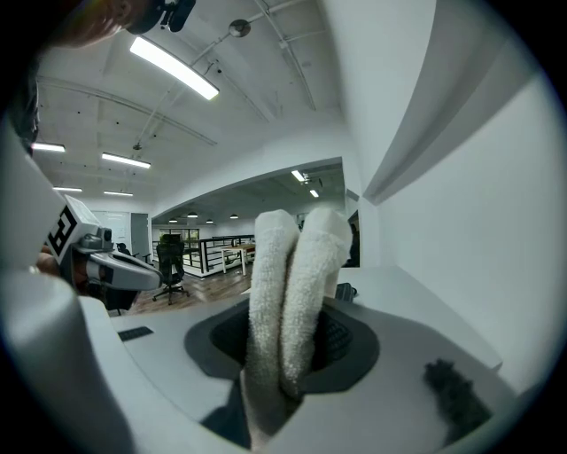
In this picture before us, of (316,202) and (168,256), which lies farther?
(316,202)

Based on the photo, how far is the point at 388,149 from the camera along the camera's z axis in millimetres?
534

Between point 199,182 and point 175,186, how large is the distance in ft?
5.292

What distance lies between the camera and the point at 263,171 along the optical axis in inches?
88.37

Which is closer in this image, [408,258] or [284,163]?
[408,258]

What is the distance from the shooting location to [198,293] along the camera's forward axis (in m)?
2.199

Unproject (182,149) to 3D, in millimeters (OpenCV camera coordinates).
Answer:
(-2969, -2325, 2903)

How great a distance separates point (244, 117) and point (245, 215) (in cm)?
411.5

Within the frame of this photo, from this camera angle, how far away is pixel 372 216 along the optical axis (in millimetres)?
1497

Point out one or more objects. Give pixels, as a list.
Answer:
- cloth (288, 301)

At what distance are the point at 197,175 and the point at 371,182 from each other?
157.12 inches

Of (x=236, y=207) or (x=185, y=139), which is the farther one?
(x=236, y=207)

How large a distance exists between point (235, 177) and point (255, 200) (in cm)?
323.8

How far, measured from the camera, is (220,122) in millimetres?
2196

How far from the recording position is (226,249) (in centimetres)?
343.3

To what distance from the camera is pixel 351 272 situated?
3.002ft

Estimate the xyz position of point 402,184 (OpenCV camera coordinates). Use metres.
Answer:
(0.803, -0.315, 0.720)

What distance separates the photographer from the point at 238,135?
2.509 m
